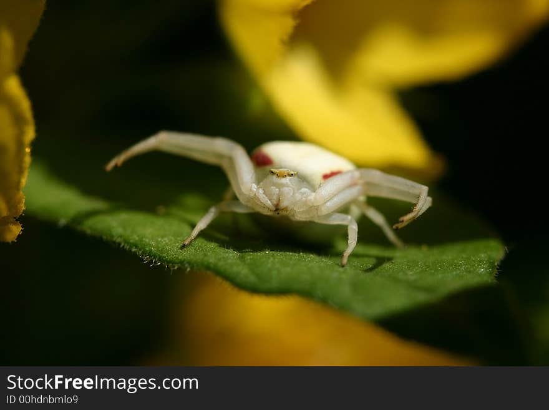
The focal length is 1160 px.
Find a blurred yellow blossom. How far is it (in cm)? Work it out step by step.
Location: (283, 332)
Opposite edges: (176, 320), (473, 362)
Size in pixels = √((473 − 176)² + (362 − 320)²) = 300 px
Actual size ≈ 2.2 cm
Depth = focal length × actual size ÷ size in pixels = 1160 × 2.2 ÷ 300 = 8.5 cm
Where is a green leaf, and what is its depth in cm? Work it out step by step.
Location: (261, 254)
Opposite edges: (25, 191), (493, 281)
Size in pixels = √((493 − 25)² + (281 − 191)²) = 477 px
Actual size ≈ 2.7 cm
Depth = focal length × actual size ÷ size in pixels = 1160 × 2.7 ÷ 477 = 6.6 cm
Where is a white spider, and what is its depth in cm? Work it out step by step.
Location: (291, 183)
Opposite edges: (123, 151), (425, 208)
Size in pixels = √((425 − 123)² + (208 − 151)²) = 307 px
Actual size ≈ 1.8 cm
Depth = focal length × actual size ÷ size in pixels = 1160 × 1.8 ÷ 307 = 6.8 cm
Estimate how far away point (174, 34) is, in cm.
7.6
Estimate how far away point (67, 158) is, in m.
0.075
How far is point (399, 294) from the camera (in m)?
0.056
